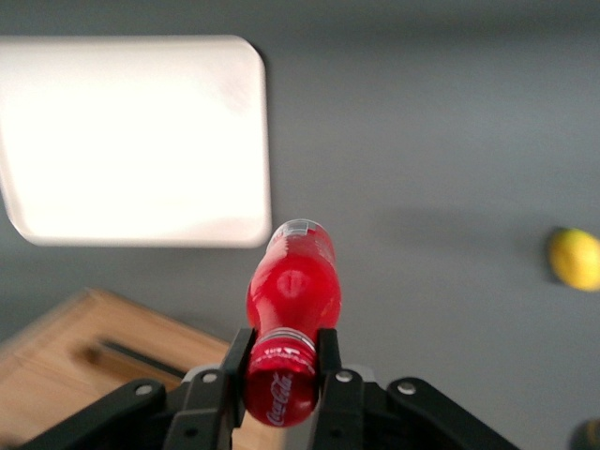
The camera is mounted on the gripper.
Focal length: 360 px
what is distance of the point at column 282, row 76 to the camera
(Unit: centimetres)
44.0
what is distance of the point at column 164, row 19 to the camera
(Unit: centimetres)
42.7
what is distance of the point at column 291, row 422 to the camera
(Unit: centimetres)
12.1
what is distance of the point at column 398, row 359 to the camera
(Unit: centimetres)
55.5
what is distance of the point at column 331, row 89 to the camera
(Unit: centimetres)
44.2
